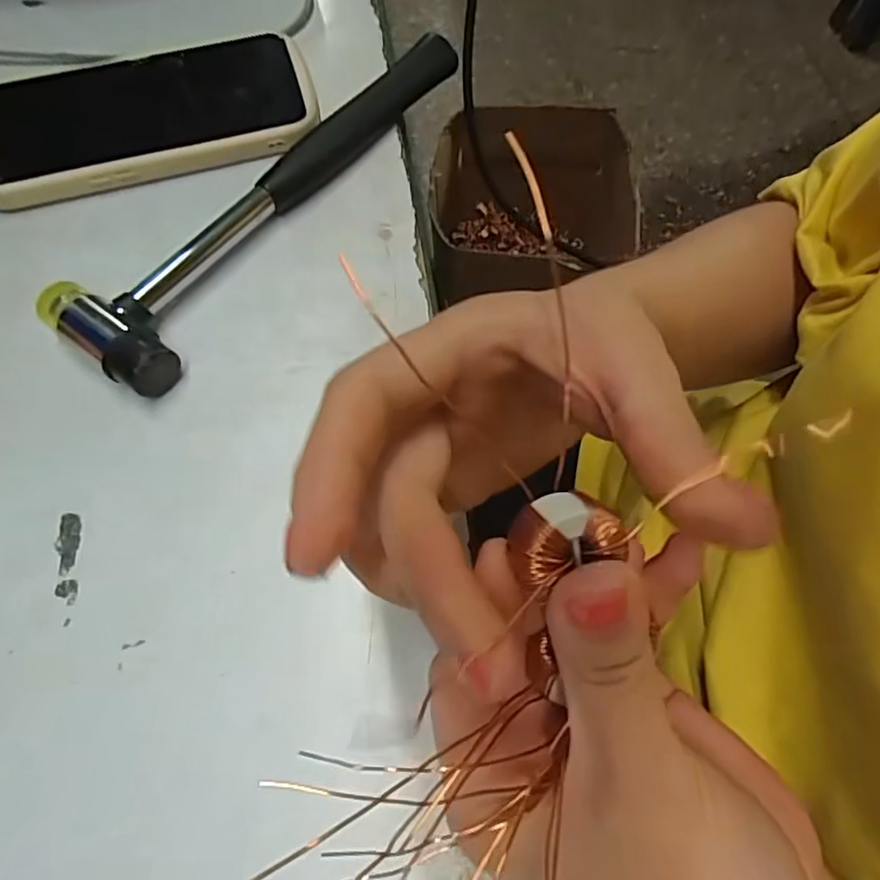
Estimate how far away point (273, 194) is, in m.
0.266
